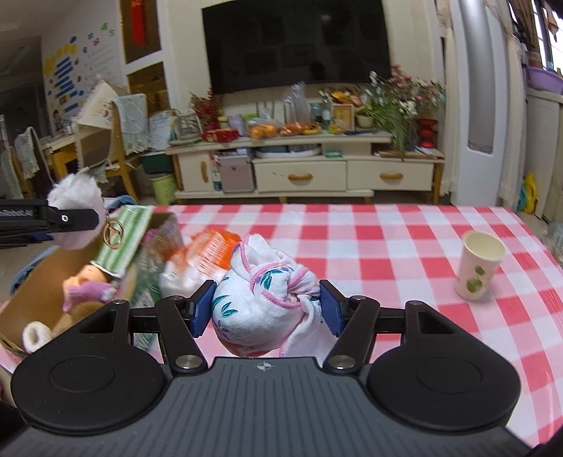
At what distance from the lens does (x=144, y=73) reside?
167.2 centimetres

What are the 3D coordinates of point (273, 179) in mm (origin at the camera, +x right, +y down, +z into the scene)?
(45, -249, 1488)

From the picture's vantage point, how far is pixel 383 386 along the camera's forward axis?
0.042 metres

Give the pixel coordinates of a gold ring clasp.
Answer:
(114,232)

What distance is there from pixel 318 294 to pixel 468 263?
0.269 metres

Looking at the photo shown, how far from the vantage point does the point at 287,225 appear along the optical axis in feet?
1.703

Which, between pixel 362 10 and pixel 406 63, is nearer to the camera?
pixel 362 10

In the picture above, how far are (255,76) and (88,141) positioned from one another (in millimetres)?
1191

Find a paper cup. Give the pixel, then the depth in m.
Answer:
(478,269), 0.242 m

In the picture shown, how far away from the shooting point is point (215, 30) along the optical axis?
4.455ft

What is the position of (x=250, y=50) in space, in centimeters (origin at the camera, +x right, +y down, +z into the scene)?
(-9.9, -108.2, 138.8)

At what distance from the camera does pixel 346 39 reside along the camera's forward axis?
122.0cm

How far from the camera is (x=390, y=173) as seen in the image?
1313mm

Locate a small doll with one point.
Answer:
[86,285]

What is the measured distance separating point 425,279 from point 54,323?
586 mm

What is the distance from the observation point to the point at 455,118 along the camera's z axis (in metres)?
1.045

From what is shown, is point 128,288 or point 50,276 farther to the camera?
point 50,276

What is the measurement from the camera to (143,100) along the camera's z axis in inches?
64.06

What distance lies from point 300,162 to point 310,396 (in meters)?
1.424
